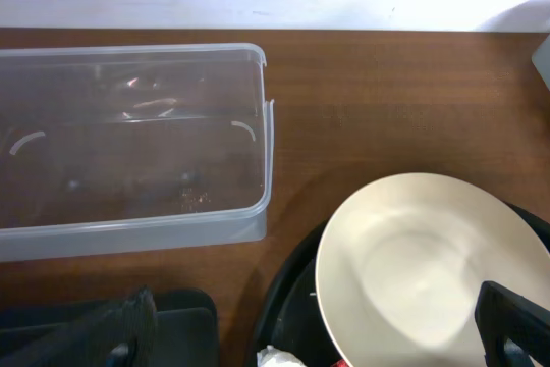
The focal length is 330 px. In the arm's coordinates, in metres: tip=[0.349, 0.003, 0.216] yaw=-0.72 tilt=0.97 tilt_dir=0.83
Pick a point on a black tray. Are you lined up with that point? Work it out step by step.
Black tray: at (289, 327)
Where the gripper would land if lowered vertically: (307, 349)
Offset right in the image ≈ -0.017 m
Offset up in the image ≈ 0.017 m
Image right, in the arm's axes = (cos(yaw), sin(yaw)) = (cos(-0.72), sin(-0.72)) = (0.752, -0.659)
Image up, in the arm's axes = (-sin(yaw), cos(yaw)) = (0.659, 0.752)
Move = offset right × image right + offset up × image up = -0.017 × (0.752, -0.659) + 0.017 × (0.659, 0.752) = (-0.002, 0.024) m
Goal = tip + move = (0.349, 0.003) + (-0.002, 0.024) = (0.347, 0.027) m
Distance to move = √((-0.002)² + 0.024²) = 0.024 m
Lined up (within 0.02 m)? 0.024 ≥ 0.02, so no
